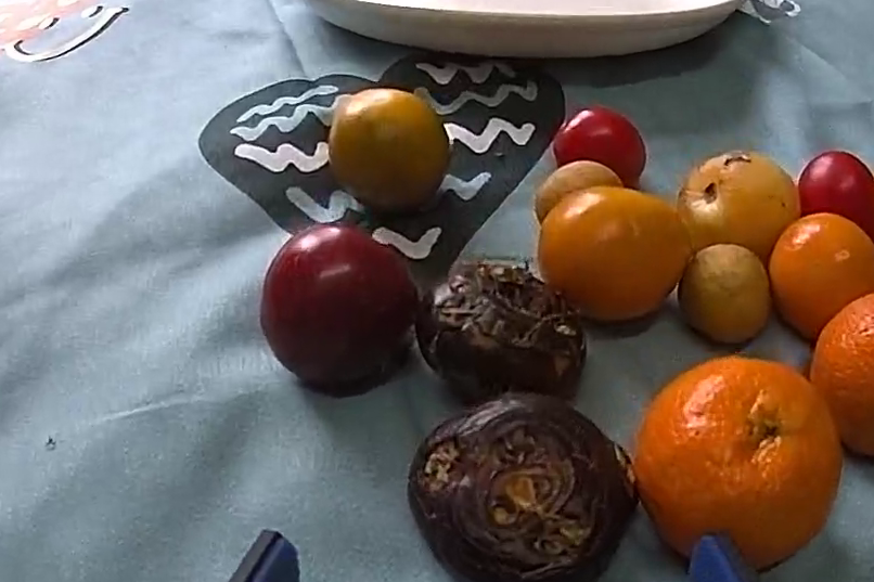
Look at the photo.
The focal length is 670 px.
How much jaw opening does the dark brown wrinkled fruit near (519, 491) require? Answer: About 4.4 cm.
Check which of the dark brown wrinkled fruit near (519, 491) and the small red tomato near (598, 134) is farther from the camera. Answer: The small red tomato.
